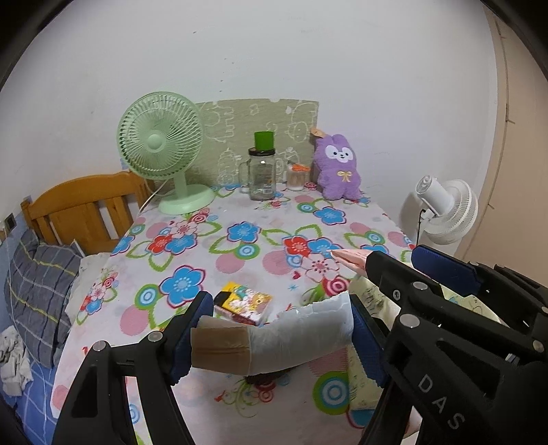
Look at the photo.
- Depth estimate for the purple plush rabbit located at [339, 168], please. I need it in inches.
= 22
- Depth to the yellow printed packet located at [245, 301], please. I need it in inches.
= 11
- I need to know if the green fan located at [161, 144] is closer than 29 inches to the camera.
= yes
